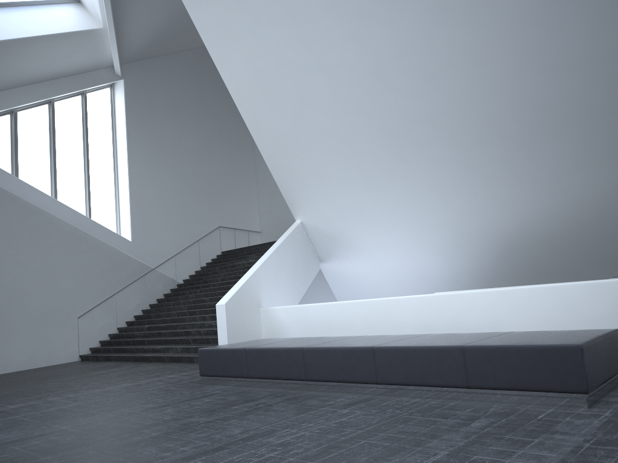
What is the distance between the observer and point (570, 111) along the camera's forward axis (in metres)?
8.99

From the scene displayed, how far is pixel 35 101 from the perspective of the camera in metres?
15.7

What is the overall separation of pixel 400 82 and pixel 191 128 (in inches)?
539

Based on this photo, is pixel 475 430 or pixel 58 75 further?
pixel 58 75

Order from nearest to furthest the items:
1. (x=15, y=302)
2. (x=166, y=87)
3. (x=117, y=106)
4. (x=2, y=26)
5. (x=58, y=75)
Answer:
1. (x=2, y=26)
2. (x=15, y=302)
3. (x=58, y=75)
4. (x=117, y=106)
5. (x=166, y=87)

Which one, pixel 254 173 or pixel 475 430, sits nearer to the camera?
pixel 475 430

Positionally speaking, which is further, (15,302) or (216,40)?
(15,302)

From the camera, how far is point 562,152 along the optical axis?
9729mm

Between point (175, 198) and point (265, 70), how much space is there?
387 inches

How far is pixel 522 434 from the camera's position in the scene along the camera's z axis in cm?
416

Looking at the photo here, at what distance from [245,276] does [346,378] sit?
674cm

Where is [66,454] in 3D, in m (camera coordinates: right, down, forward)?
(-2.19, 2.01, 4.83)

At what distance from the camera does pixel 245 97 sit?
13424 millimetres

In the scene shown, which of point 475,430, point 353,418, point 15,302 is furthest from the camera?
point 15,302

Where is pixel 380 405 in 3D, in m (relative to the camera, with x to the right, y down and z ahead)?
(0.77, 1.86, 5.73)

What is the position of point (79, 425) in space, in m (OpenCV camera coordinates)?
(-2.61, 2.21, 6.08)

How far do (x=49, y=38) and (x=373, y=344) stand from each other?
506 inches

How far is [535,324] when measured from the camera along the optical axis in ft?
28.7

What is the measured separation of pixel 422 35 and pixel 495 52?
4.21 ft

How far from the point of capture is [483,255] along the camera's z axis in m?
13.5

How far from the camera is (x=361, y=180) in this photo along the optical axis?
1368cm

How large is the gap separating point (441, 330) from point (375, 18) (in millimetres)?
5769

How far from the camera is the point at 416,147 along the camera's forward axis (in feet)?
38.2
